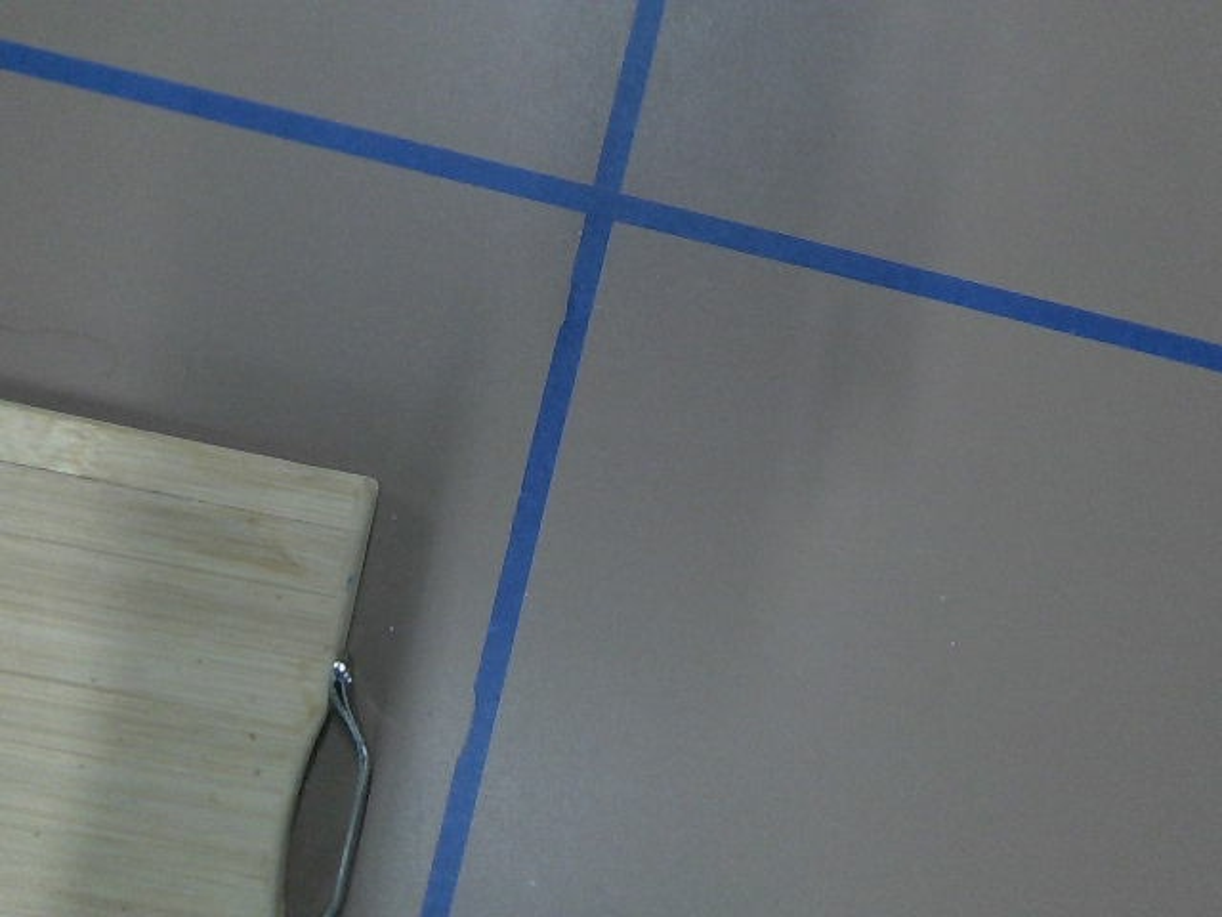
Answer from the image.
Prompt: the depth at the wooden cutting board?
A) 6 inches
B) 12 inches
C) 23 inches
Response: B

